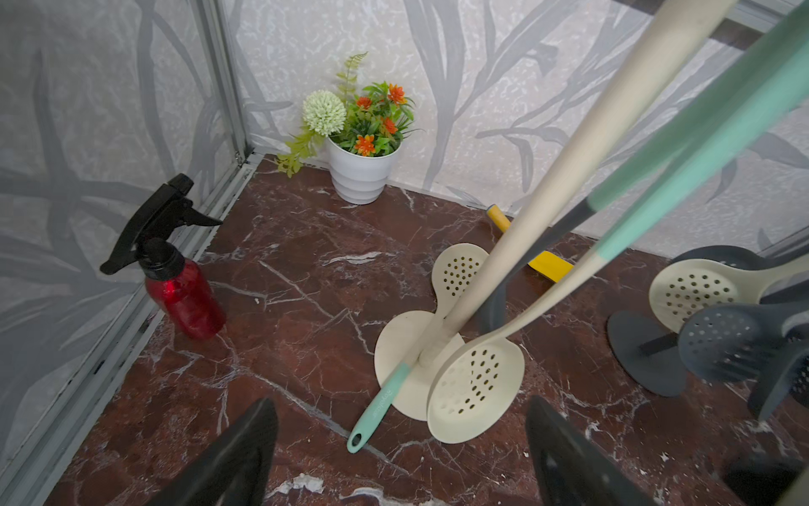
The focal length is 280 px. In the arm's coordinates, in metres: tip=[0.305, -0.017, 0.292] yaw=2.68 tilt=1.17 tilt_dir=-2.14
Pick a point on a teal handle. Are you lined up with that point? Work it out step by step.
Teal handle: at (366, 426)
Where the gripper would land if it went straight down: (341, 473)
Gap right in the picture ≈ 0.022 m
Gap up in the picture ≈ 0.040 m
Picture right, in the arm's axes = (cos(yaw), sin(yaw)) = (cos(2.68), sin(2.68)) = (-0.895, 0.445)
Picture up, in the arm's axes = (-sin(yaw), cos(yaw)) = (-0.445, -0.895)
Move = gap right × picture right + gap up × picture up = 0.022 × (-0.895, 0.445) + 0.040 × (-0.445, -0.895) = (-0.037, -0.026) m
Target = tip + move = (0.305, -0.017) + (-0.037, -0.026) = (0.268, -0.043) m
Distance to move = √((-0.037)² + (-0.026)²) = 0.045 m
Lined up (within 0.02 m)? 0.045 ≥ 0.02, so no
